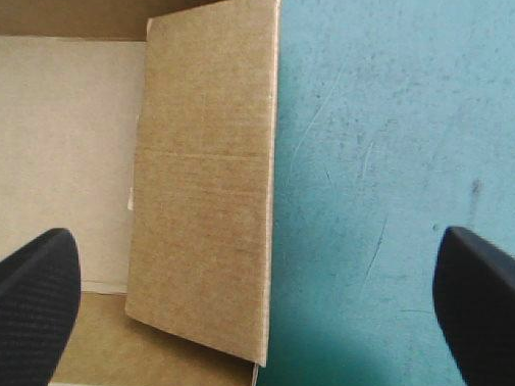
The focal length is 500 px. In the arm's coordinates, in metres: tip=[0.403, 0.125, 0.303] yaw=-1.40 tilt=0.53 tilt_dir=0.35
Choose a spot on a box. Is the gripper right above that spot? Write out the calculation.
Box: at (101, 88)
Going straight down, the gripper lands at: (273, 241)
Offset right in the image ≈ -0.130 m
Offset up in the image ≈ 0.099 m
Image right, in the arm's axes = (cos(yaw), sin(yaw)) = (cos(-1.40), sin(-1.40)) = (0.170, -0.985)
Image up, in the arm's axes = (-sin(yaw), cos(yaw)) = (0.985, 0.170)
Move = offset right × image right + offset up × image up = -0.130 × (0.170, -0.985) + 0.099 × (0.985, 0.170) = (0.075, 0.145) m
Goal = tip + move = (0.403, 0.125) + (0.075, 0.145) = (0.478, 0.270) m
Length of the move = √(0.075² + 0.145²) = 0.163 m
Lined up (within 0.02 m)? 0.163 ≥ 0.02, so no
